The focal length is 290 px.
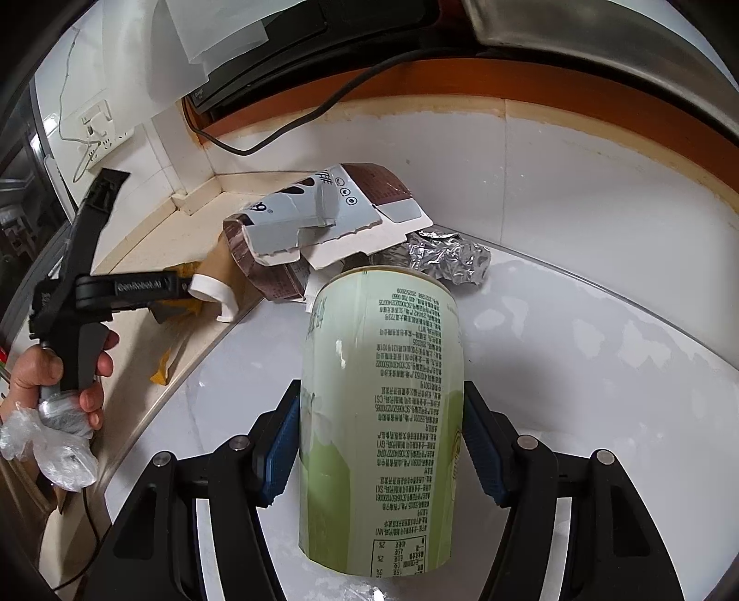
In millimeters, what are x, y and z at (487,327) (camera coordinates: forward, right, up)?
(166, 64, -6)

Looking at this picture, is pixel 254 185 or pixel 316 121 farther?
pixel 254 185

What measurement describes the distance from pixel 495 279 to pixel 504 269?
0.51 inches

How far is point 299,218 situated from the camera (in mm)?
141

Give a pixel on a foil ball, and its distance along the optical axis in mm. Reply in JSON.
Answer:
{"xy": [444, 257], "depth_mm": 159}

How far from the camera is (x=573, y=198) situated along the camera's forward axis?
0.455ft

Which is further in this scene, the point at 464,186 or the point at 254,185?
the point at 254,185

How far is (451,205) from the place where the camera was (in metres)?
0.209

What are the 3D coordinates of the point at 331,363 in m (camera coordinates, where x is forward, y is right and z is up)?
(0.086, -0.015, -0.014)

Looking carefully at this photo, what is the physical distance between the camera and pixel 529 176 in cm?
15.0

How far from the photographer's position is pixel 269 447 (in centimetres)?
7.1

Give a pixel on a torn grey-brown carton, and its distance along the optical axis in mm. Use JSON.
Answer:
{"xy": [319, 217], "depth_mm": 146}

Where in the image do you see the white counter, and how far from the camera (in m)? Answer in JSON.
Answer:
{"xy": [578, 370], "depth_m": 0.134}

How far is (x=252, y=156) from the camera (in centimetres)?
32.2

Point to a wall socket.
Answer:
(99,132)

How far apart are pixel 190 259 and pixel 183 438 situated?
0.246 m

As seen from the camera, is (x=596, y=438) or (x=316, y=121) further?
(x=316, y=121)

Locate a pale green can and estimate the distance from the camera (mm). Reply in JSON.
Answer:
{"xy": [381, 416], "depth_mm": 78}

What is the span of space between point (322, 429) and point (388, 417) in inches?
0.80

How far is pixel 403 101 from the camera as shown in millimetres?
161

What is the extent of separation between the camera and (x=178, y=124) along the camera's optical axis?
33.8 cm

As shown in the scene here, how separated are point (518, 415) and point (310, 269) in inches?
6.37

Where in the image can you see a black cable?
(296, 125)
